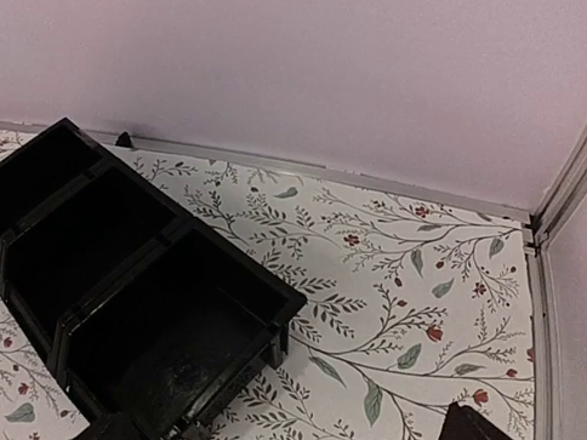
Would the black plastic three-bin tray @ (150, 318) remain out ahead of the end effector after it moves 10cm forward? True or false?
true
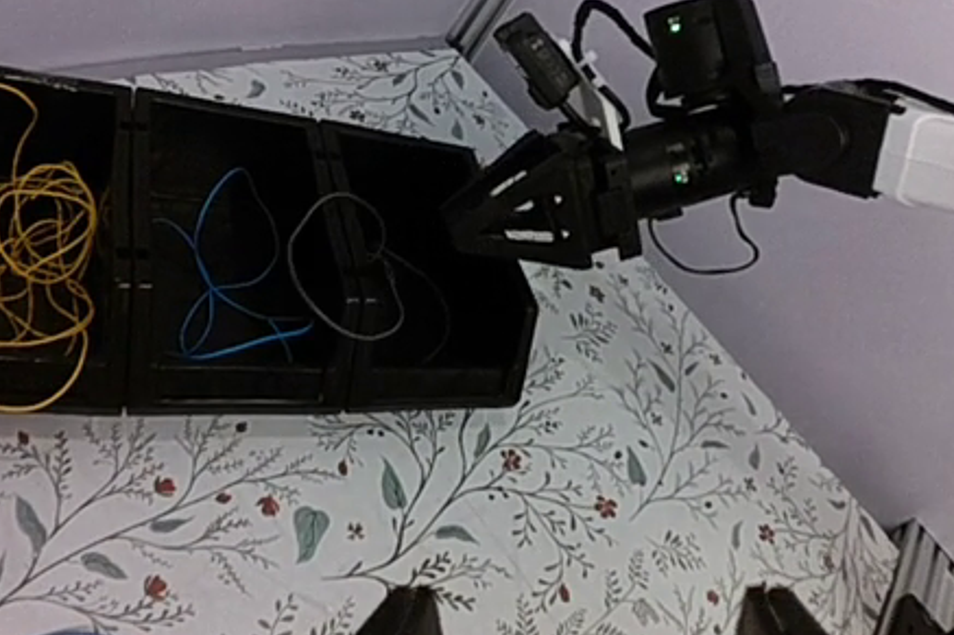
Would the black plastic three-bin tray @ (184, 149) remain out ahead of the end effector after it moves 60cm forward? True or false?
false
